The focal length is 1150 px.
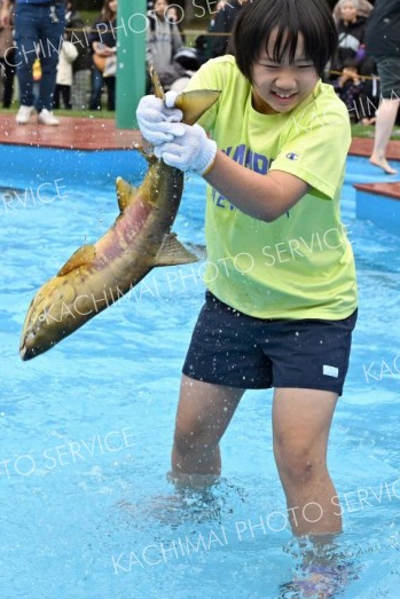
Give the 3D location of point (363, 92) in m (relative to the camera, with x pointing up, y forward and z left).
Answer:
(2.70, 14.89, -2.13)

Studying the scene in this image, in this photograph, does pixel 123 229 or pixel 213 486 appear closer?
pixel 123 229

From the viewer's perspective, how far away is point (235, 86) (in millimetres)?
3154

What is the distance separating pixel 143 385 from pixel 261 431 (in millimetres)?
789

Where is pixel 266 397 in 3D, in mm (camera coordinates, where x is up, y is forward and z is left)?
(-457, 5323, -308)

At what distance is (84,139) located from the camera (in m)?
10.9

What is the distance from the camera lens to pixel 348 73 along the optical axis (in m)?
14.9

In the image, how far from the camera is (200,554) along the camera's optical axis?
12.0 ft

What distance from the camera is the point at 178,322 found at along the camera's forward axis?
20.9 feet

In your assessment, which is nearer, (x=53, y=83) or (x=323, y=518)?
(x=323, y=518)

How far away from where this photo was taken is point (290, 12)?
2840mm

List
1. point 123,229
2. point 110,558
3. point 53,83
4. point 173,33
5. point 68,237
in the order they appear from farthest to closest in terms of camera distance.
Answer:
point 173,33 > point 53,83 > point 68,237 > point 110,558 > point 123,229

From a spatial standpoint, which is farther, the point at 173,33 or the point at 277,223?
the point at 173,33

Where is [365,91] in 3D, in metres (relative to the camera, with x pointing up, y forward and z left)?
(2.71, 14.85, -2.14)

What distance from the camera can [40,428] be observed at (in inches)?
190

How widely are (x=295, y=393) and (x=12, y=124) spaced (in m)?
9.51

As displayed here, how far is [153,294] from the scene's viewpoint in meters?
6.90

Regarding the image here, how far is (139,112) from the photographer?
8.76 feet

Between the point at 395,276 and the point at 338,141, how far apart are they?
441cm

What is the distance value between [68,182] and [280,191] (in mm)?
7647

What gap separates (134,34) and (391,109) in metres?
3.75

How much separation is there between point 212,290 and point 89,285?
1.72 feet

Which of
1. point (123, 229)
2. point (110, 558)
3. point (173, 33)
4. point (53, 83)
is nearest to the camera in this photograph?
point (123, 229)
